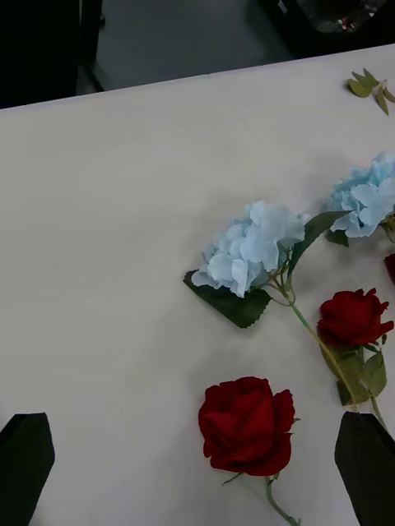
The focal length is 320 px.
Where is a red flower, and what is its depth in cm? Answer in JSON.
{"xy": [246, 423], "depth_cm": 27.4}
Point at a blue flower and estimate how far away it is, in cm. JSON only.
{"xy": [251, 246], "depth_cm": 30.4}
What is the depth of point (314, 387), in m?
0.38
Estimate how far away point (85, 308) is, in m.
0.31
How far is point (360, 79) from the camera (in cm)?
66.0
